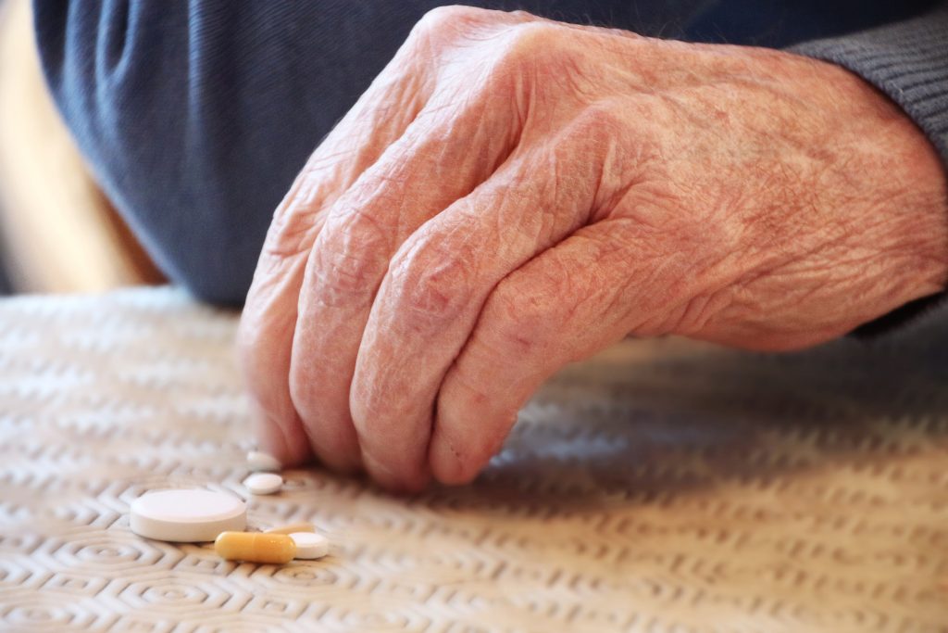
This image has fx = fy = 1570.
| the white round pill seen at [187, 514] to the spot at pixel [744, 170] straight line | 130 millimetres |
| point-to-point distance the orange and white capsule seen at [255, 547]–the spot at pixel [193, 404] | 75 millimetres |
| the orange and white capsule seen at [255, 547] range from camera | 294 millimetres |
| farther of the spot at pixel [290, 132] and the spot at pixel [458, 541] | the spot at pixel [290, 132] |
| the white round pill seen at [187, 514] camera distance | 301 millimetres |
| viewer distance to the spot at pixel [193, 404] | 362 millimetres |
